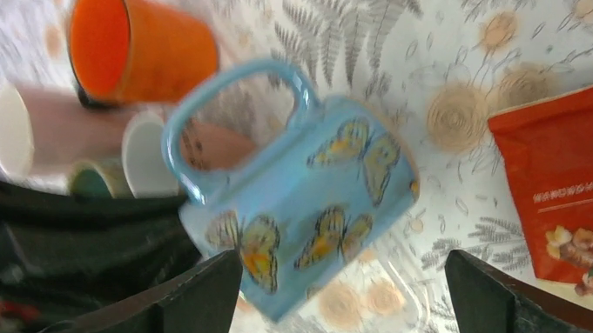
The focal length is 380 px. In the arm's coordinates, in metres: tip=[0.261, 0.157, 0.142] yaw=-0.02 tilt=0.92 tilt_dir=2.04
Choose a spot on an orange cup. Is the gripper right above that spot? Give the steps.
Orange cup: pixel (142, 47)
Where the gripper would land: (443, 223)
Error right in the image ≈ -0.199 m
Error up in the image ≈ 0.128 m
Image right, in the arm's axes = (cos(yaw), sin(yaw)) = (cos(-0.02), sin(-0.02)) = (1.000, -0.020)
Image up, in the arm's axes = (-sin(yaw), cos(yaw)) = (0.020, 1.000)
Move = error right · image right + error up · image up = -0.199 · (1.000, -0.020) + 0.128 · (0.020, 1.000) = (-0.196, 0.132) m
Target = tip + move = (0.261, 0.157) + (-0.196, 0.132) = (0.065, 0.289) m
Length of the move = √((-0.196)² + 0.132²) = 0.236 m
Lined up (within 0.02 m)? 0.236 ≥ 0.02, so no
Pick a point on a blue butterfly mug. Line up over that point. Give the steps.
Blue butterfly mug: pixel (296, 209)
Where the gripper would land: (443, 223)
Error right in the image ≈ -0.037 m
Error up in the image ≈ 0.017 m
Image right, in the arm's axes = (cos(yaw), sin(yaw)) = (cos(-0.02), sin(-0.02)) = (1.000, -0.020)
Image up, in the arm's axes = (-sin(yaw), cos(yaw)) = (0.020, 1.000)
Move = error right · image right + error up · image up = -0.037 · (1.000, -0.020) + 0.017 · (0.020, 1.000) = (-0.037, 0.018) m
Target = tip + move = (0.261, 0.157) + (-0.037, 0.018) = (0.224, 0.175) m
Length of the move = √((-0.037)² + 0.018²) = 0.041 m
Lined up to begin with (within 0.02 m)? 0.041 ≥ 0.02, so no
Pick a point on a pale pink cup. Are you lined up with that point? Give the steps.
Pale pink cup: pixel (50, 134)
Where the gripper would land: (443, 223)
Error right in the image ≈ -0.300 m
Error up in the image ≈ 0.069 m
Image right, in the arm's axes = (cos(yaw), sin(yaw)) = (cos(-0.02), sin(-0.02)) = (1.000, -0.020)
Image up, in the arm's axes = (-sin(yaw), cos(yaw)) = (0.020, 1.000)
Move = error right · image right + error up · image up = -0.300 · (1.000, -0.020) + 0.069 · (0.020, 1.000) = (-0.299, 0.075) m
Target = tip + move = (0.261, 0.157) + (-0.299, 0.075) = (-0.038, 0.232) m
Length of the move = √((-0.299)² + 0.075²) = 0.308 m
Lined up (within 0.02 m)? 0.308 ≥ 0.02, so no
